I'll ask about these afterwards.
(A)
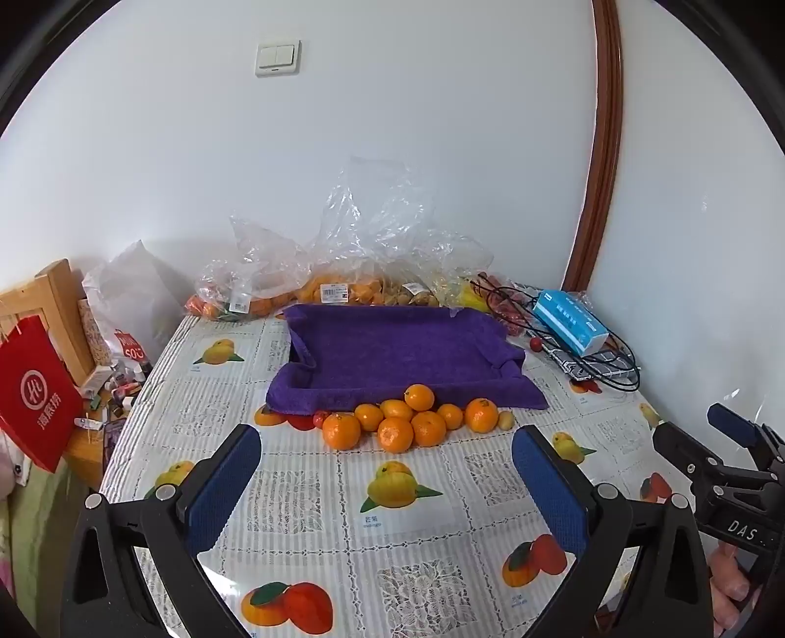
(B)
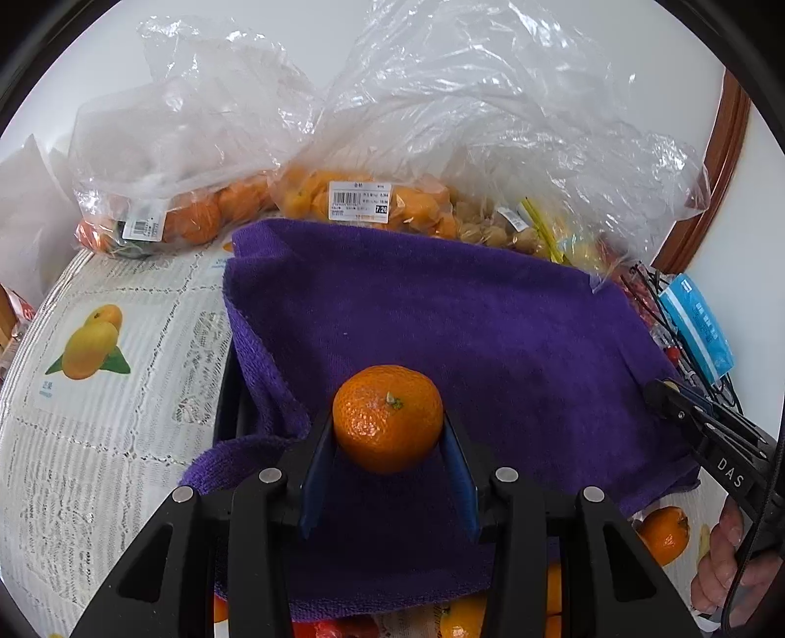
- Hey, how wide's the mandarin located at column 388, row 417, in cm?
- 4.1cm.
